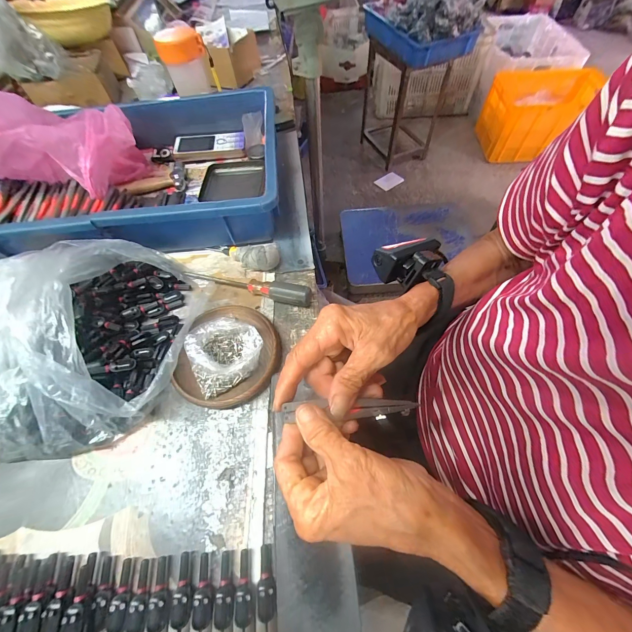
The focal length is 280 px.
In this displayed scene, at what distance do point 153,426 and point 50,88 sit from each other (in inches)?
28.53

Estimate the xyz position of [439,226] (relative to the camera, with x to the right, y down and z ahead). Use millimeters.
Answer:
(490, -355, 1121)

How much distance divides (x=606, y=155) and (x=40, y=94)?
35.50 inches

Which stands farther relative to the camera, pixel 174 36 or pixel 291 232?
pixel 174 36

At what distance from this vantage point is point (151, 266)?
13.86 inches

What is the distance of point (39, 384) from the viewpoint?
23.3 cm

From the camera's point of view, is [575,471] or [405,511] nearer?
[405,511]

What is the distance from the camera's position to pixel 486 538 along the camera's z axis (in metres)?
0.149

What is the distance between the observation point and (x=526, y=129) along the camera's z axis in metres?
1.325

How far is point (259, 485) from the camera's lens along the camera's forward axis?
254 millimetres

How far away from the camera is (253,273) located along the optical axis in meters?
0.380

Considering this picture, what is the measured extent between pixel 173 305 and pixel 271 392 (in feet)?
0.560

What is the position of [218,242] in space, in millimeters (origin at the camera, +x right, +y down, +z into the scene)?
(-135, -102, 395)

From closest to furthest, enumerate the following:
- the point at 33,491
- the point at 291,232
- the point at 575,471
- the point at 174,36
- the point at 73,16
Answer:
the point at 575,471 < the point at 33,491 < the point at 291,232 < the point at 174,36 < the point at 73,16

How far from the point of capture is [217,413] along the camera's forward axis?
0.287 metres

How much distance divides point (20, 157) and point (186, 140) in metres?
0.239

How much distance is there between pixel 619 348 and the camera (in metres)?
0.151

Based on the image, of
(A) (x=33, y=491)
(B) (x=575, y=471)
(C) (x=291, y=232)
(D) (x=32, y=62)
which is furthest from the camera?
(D) (x=32, y=62)

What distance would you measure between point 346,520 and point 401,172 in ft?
5.562

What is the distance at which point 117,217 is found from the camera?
1.100 feet

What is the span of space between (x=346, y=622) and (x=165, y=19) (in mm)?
1412

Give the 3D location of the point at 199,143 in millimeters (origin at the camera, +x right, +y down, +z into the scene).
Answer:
(-211, -314, 525)

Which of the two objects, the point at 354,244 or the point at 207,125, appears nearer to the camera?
the point at 207,125
